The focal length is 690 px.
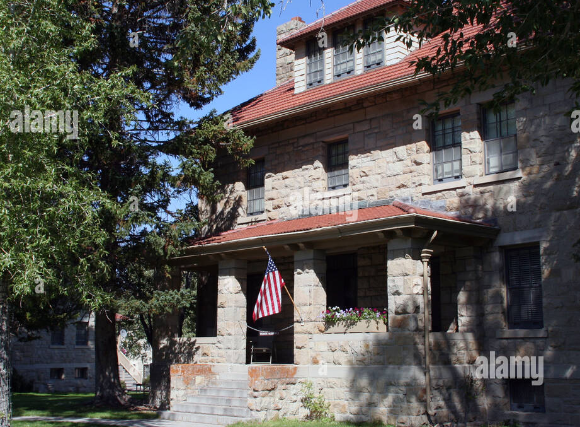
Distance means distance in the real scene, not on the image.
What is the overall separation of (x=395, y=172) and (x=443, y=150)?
1250 millimetres

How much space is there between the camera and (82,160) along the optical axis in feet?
56.7

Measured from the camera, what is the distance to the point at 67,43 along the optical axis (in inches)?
651

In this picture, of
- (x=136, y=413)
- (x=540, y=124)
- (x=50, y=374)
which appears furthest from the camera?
(x=50, y=374)

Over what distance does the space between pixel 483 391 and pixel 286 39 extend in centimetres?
1089

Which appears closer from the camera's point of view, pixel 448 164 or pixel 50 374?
pixel 448 164

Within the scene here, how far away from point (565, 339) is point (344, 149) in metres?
7.28

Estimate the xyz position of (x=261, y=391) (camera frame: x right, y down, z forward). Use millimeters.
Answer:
(-594, 3737, 14403)

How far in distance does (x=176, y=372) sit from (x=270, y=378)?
2.95 meters

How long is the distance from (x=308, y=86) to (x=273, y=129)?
155cm

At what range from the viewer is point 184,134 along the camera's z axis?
1808 cm

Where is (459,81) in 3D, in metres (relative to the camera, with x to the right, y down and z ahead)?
(2.54, -1.98, 10.25)

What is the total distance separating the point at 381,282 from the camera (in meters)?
16.4

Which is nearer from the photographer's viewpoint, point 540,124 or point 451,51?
point 451,51

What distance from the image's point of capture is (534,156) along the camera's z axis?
14020 mm

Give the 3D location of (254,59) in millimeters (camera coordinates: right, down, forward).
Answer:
(-1031, -4453, 20155)

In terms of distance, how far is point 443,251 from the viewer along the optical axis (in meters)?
15.1

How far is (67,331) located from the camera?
34.5m

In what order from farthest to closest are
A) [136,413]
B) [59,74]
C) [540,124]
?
1. [136,413]
2. [540,124]
3. [59,74]

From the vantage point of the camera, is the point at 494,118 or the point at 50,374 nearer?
the point at 494,118

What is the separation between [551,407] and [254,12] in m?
9.28

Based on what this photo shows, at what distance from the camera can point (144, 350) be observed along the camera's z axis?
39.1m

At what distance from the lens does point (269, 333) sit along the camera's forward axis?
16.4 metres
